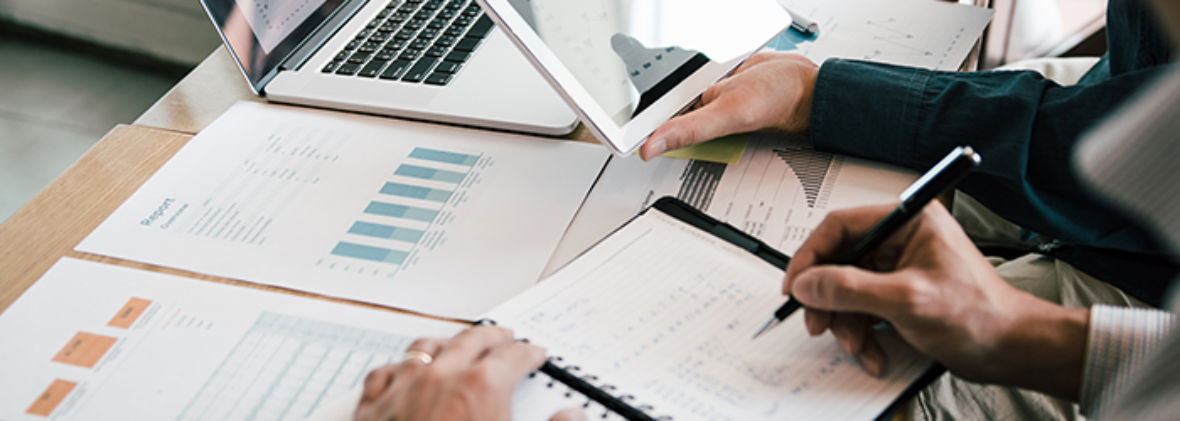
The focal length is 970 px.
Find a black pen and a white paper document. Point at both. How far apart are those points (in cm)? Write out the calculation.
Black pen: at (895, 218), depth ≈ 42.6 cm
White paper document: at (356, 209), depth ≈ 56.1 cm
Difference across the image ≈ 26.8 cm
Depth difference = 56.1 - 42.6 = 13.5 cm
Distance = √(difference across the image² + depth difference²) = √(26.8² + 13.5²) = 30.0 cm
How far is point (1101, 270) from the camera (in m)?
0.555
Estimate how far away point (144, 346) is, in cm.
47.9
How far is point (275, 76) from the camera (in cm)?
67.0
